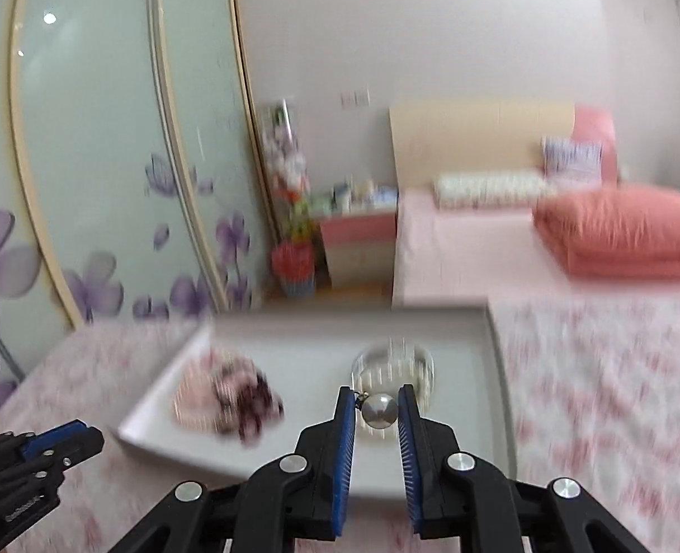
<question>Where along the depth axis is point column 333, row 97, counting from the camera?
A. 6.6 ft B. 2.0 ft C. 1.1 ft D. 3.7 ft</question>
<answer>A. 6.6 ft</answer>
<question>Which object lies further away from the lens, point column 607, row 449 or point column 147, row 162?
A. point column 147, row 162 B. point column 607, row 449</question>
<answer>A. point column 147, row 162</answer>
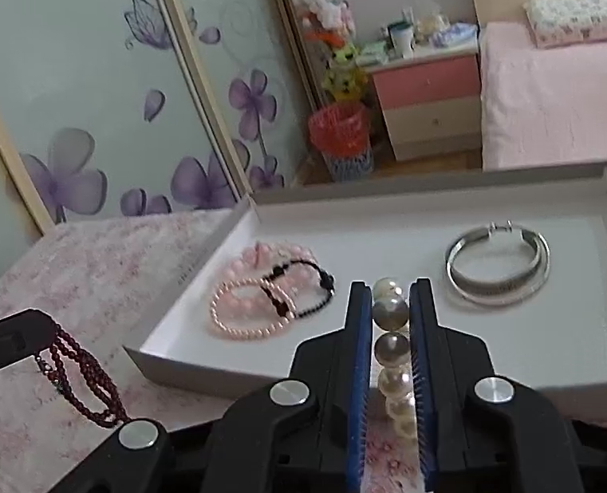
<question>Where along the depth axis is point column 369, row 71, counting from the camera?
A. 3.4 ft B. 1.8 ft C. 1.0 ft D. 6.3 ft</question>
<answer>D. 6.3 ft</answer>
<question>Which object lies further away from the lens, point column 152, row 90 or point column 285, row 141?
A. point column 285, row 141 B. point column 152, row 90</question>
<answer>A. point column 285, row 141</answer>
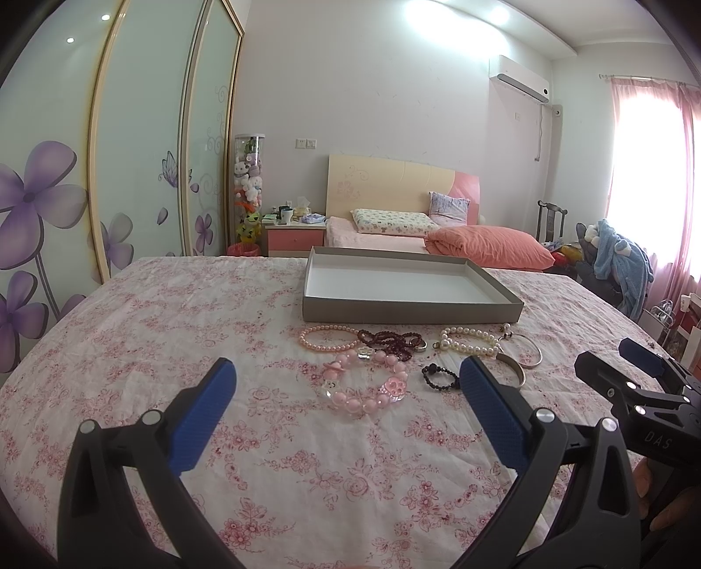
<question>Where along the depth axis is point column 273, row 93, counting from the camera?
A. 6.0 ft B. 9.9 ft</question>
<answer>A. 6.0 ft</answer>
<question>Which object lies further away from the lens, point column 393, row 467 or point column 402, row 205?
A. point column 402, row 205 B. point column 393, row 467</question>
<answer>A. point column 402, row 205</answer>
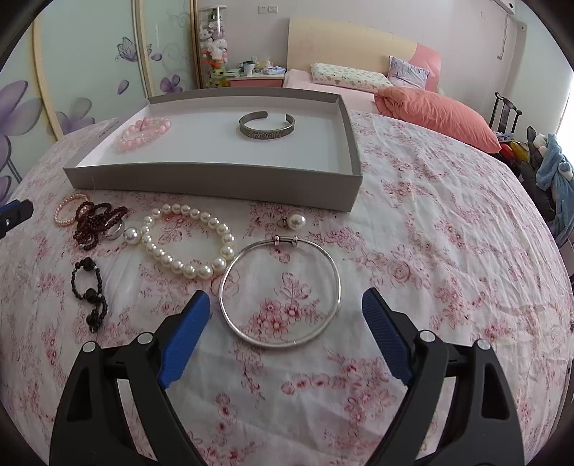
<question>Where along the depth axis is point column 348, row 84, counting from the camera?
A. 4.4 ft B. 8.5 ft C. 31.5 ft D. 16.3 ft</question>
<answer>A. 4.4 ft</answer>
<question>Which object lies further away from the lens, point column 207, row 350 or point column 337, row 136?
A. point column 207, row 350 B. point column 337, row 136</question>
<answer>B. point column 337, row 136</answer>
